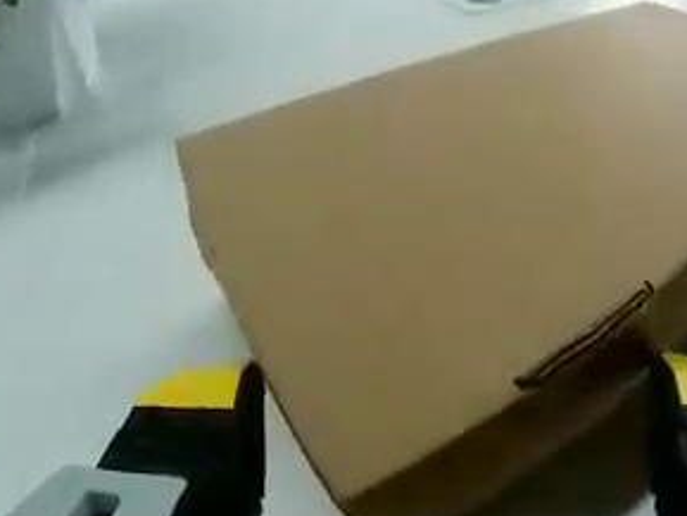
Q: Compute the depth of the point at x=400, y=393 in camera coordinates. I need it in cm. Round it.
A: 10 centimeters
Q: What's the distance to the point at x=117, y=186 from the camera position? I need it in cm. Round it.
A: 33 centimeters
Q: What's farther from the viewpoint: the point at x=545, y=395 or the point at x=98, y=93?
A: The point at x=98, y=93
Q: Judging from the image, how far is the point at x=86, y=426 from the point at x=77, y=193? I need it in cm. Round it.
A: 18 centimeters
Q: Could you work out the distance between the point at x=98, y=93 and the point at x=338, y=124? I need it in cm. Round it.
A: 37 centimeters
